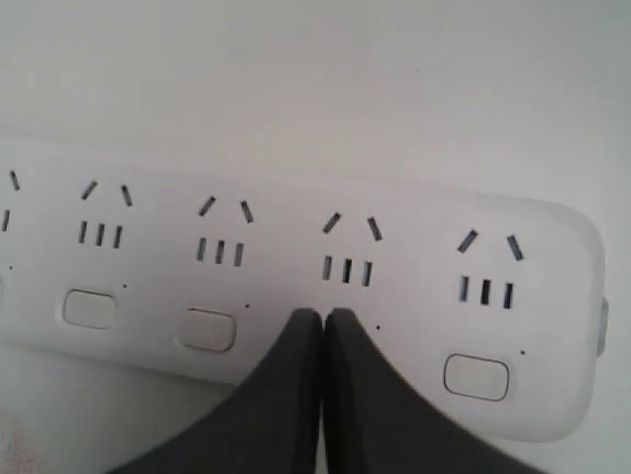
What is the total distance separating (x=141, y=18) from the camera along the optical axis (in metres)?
0.19

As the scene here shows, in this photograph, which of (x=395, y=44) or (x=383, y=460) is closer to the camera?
(x=383, y=460)

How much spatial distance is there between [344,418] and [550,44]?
0.15 metres

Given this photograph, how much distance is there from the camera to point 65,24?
198 millimetres

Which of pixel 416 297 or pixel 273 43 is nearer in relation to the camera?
pixel 416 297

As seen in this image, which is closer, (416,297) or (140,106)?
(416,297)

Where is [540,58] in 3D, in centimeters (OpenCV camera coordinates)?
(7.3, -5.8, 17.5)

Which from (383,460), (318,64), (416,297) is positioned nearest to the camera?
(383,460)

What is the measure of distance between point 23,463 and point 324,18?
18.7 centimetres

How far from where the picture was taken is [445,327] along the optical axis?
16.0 cm

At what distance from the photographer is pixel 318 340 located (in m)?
0.10

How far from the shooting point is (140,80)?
192 millimetres

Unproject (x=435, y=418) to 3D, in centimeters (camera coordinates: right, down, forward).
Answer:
(1.6, 2.5, 7.5)

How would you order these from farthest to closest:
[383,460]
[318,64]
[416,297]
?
[318,64]
[416,297]
[383,460]

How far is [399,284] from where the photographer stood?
0.16 m

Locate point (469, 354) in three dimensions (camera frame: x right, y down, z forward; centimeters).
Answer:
(4.5, 3.4, 15.9)

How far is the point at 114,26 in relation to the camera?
0.640 feet

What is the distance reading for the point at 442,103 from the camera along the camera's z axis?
0.585 ft

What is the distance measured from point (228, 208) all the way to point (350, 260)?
0.138 ft

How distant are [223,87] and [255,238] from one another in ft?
0.19

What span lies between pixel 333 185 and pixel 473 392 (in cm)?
7.5

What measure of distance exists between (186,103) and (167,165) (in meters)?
0.03

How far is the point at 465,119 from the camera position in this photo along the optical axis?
17.7cm
